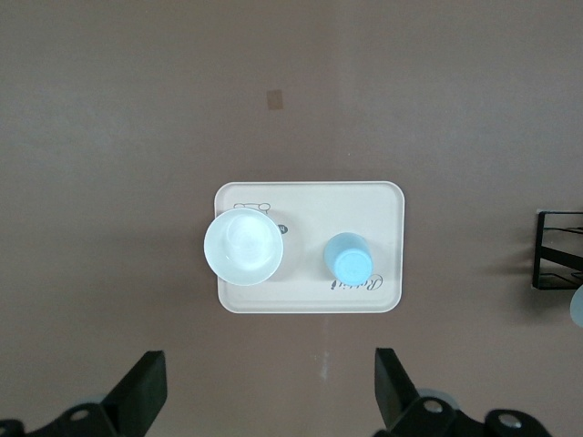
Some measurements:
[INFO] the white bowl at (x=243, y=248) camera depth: 57.2 cm
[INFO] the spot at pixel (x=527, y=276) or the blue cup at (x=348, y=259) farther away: The spot at pixel (x=527, y=276)
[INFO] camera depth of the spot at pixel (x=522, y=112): 55.1 cm
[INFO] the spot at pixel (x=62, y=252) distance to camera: 59.4 cm
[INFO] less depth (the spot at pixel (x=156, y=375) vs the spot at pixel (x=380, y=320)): The spot at pixel (x=156, y=375)
